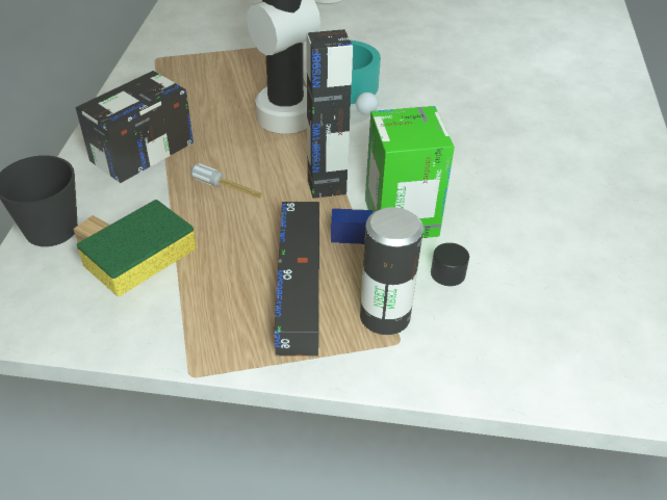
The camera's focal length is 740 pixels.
**Question:** Work out how far the cylinder at pixel (450, 264) is from the camera's viewpoint. Round it.
**Answer:** ~31 inches

**Question:** The block at pixel (349, 226) is less than 60 inches from camera, true? Write 1 for yes and 0 for no.
**Answer:** 1

**Question:** am i right that the point at (149, 61) is further from camera than the point at (83, 112)
Write 1 for yes and 0 for no.
**Answer:** 1

**Question:** Compute the norm of the vector from the point at (614, 62) to the sponge at pixel (136, 246). Round it.
**Answer:** ~31 inches

**Question:** what is distance of the box at pixel (135, 125) to the camera
Round it.
**Answer:** ~36 inches

**Question:** Can you tell me whether the sponge at pixel (136, 246) or the point at (614, 62) is closer to the camera?
**Answer:** The sponge at pixel (136, 246)

